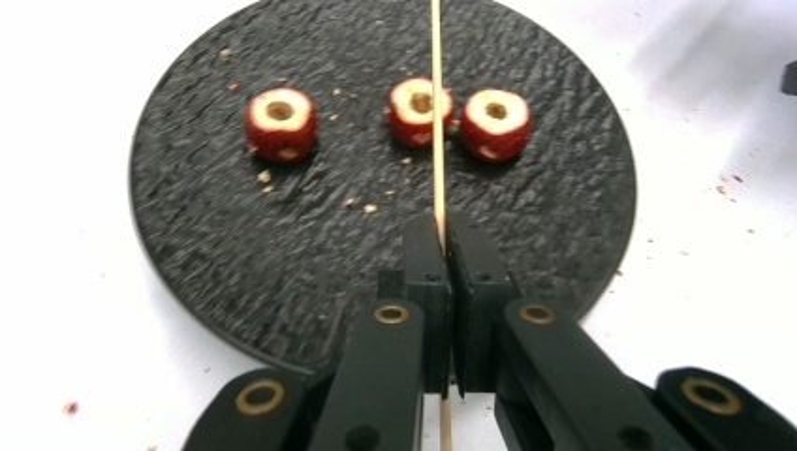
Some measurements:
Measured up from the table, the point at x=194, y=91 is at 1.9 cm.
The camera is 15.7 cm above the table.
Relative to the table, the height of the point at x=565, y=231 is 1.6 cm.
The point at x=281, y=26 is 1.8 cm above the table.
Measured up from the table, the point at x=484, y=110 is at 2.8 cm.
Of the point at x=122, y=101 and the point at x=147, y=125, the point at x=147, y=125 is higher.
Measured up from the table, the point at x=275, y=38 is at 1.7 cm.
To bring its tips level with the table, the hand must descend 5.3 cm.
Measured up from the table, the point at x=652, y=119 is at 0.0 cm.
